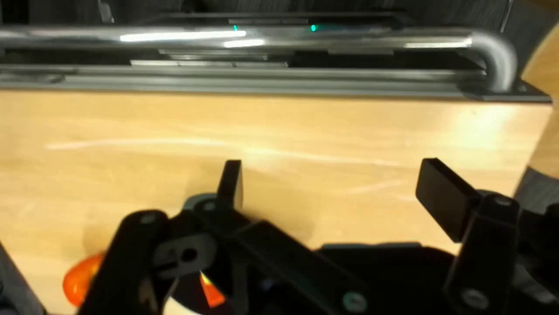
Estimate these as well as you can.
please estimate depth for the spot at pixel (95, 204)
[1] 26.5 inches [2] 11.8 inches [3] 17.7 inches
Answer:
[3]
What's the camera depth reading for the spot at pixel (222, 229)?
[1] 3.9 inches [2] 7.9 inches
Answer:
[1]
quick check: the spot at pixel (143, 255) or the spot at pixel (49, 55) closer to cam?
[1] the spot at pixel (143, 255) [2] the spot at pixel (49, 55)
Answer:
[1]
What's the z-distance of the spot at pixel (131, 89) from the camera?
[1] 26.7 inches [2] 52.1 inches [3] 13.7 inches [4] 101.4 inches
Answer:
[3]
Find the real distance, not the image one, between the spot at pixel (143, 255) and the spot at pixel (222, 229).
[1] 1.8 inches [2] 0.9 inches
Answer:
[2]
